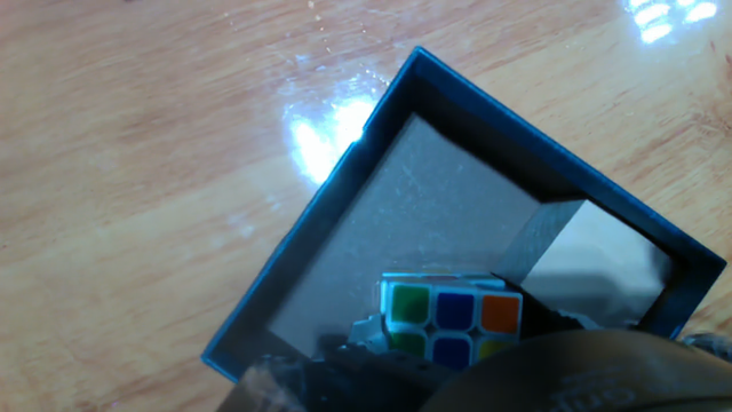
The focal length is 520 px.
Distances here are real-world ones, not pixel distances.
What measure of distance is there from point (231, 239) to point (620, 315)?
0.19 meters

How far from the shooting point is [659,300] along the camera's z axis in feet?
0.71

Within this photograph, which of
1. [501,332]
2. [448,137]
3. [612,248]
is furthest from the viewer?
[448,137]

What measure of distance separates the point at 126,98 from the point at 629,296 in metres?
0.26

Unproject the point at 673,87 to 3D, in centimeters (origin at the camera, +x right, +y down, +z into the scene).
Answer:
(15.8, -6.4, 27.4)

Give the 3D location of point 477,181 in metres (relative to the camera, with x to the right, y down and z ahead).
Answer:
(0.054, -0.015, 0.270)

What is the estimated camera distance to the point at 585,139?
0.27 metres

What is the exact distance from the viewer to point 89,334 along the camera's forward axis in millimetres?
277

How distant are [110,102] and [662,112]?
293 mm

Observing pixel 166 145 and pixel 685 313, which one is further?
pixel 166 145

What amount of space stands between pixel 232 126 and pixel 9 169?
0.401 ft

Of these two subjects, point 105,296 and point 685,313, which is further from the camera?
point 105,296

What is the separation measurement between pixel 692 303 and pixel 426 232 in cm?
12.1

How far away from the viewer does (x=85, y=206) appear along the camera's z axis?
0.28m

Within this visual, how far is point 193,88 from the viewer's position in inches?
10.91

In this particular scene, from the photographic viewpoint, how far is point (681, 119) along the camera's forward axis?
0.27m

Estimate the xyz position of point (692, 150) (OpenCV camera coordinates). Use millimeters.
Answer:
(168, -31, 273)

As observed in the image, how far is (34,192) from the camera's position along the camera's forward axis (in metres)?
0.28

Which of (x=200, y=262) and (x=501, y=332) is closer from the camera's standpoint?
(x=501, y=332)

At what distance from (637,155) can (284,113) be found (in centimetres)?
18.8

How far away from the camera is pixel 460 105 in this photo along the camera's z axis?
228mm

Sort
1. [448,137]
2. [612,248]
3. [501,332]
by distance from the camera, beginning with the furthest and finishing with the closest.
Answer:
[448,137] → [612,248] → [501,332]

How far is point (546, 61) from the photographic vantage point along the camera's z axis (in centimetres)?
27.5
